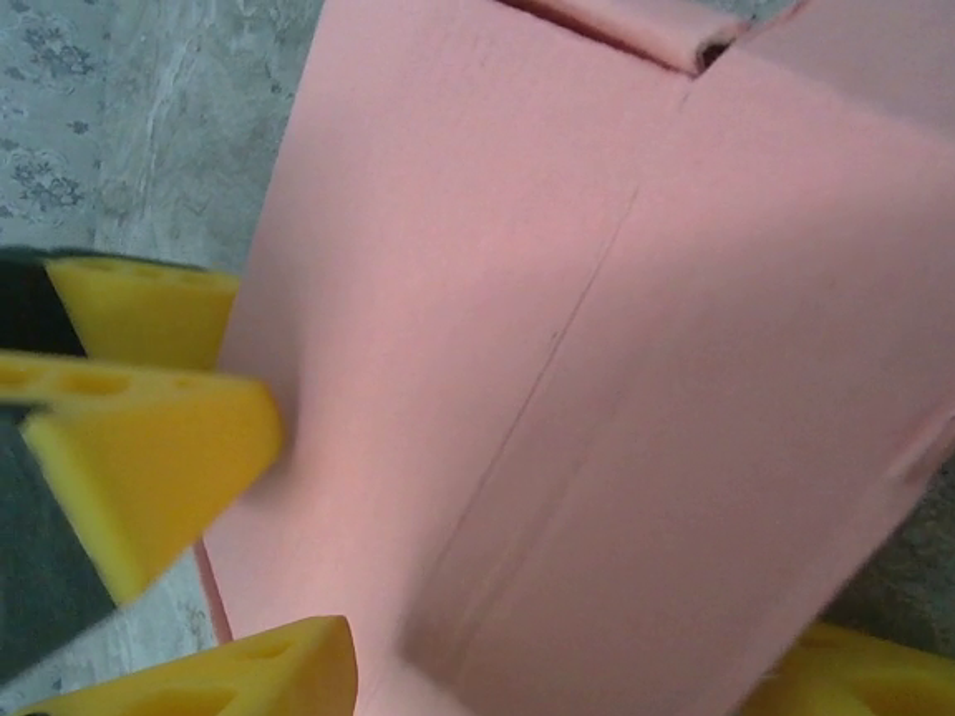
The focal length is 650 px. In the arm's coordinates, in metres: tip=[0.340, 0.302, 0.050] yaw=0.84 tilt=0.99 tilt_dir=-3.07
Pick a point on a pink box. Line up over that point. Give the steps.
Pink box: pixel (624, 338)
Spot straight below the gripper: (540, 643)
Error right in the image: about 0.023 m
Error up in the image: about 0.039 m
Image right, in the arm's axes = (cos(yaw), sin(yaw)) = (cos(0.84), sin(0.84)) = (0.667, 0.745)
Image up, in the arm's axes = (-sin(yaw), cos(yaw)) = (-0.745, 0.667)
Move = error right * image right + error up * image up = 0.023 * (0.667, 0.745) + 0.039 * (-0.745, 0.667) = (-0.014, 0.043) m
Target = tip + move = (0.340, 0.302) + (-0.014, 0.043) = (0.326, 0.345) m
Length of the move = sqrt((-0.014)^2 + 0.043^2) = 0.045 m
Lined up before the move (within 0.02 m)? 0.045 >= 0.02, so no
